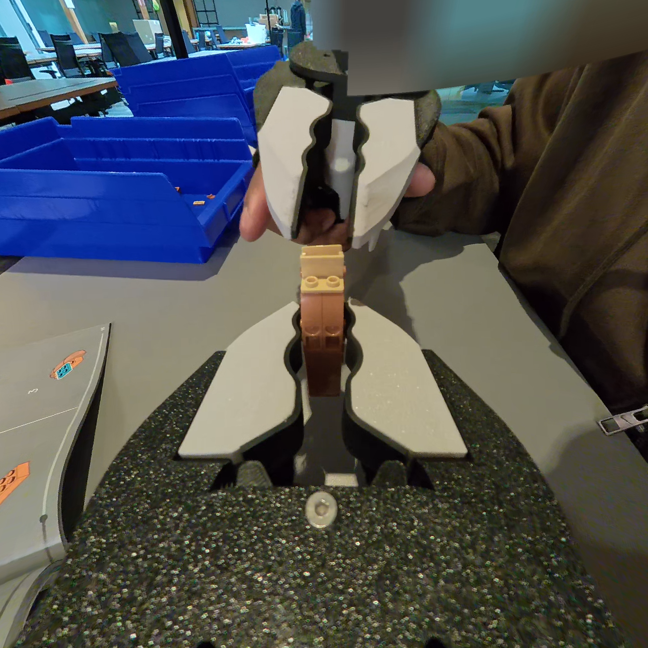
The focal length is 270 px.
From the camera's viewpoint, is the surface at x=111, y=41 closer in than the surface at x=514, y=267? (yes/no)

no

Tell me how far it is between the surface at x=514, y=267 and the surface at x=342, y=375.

8.7 inches

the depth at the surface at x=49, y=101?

64.5 inches

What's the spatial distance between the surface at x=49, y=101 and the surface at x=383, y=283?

100.1 inches

